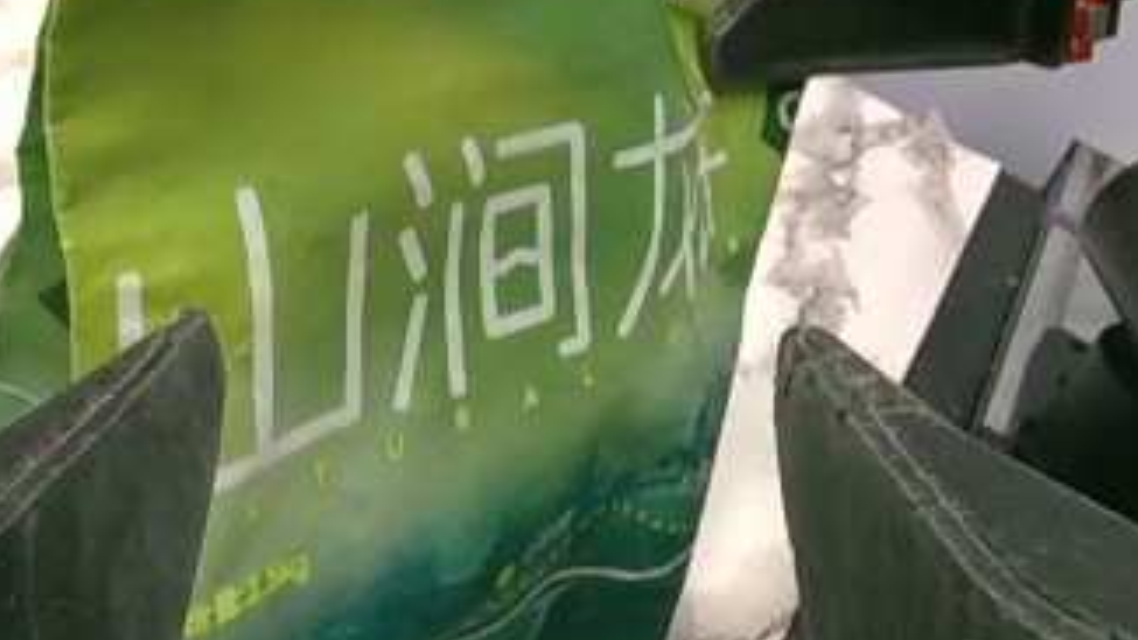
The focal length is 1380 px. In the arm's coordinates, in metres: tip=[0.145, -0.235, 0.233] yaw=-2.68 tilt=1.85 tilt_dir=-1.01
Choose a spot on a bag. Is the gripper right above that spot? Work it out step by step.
Bag: at (369, 103)
Going straight down, the gripper lands: below the image
Error right in the image ~ -0.019 m
Error up in the image ~ 0.052 m
Image right, in the arm's axes = (cos(yaw), sin(yaw)) = (cos(-2.68), sin(-2.68)) = (-0.895, -0.445)
Image up, in the arm's axes = (-sin(yaw), cos(yaw)) = (0.445, -0.895)
Move = error right * image right + error up * image up = -0.019 * (-0.895, -0.445) + 0.052 * (0.445, -0.895) = (0.040, -0.038) m
Target = tip + move = (0.145, -0.235) + (0.040, -0.038) = (0.185, -0.273) m
Length of the move = sqrt(0.040**2 + (-0.038)**2) = 0.055 m
Lined up (within 0.02 m)? 0.055 >= 0.02, so no
